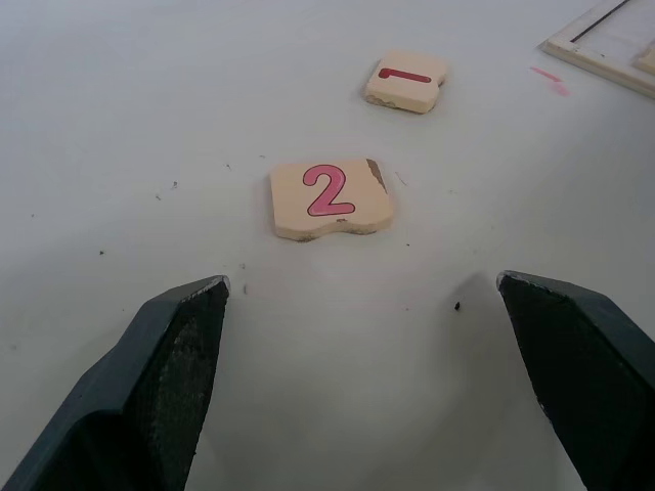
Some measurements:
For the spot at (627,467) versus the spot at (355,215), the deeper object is the spot at (355,215).
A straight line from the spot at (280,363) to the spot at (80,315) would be 5.3 cm long.
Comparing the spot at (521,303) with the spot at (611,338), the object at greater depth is the spot at (521,303).
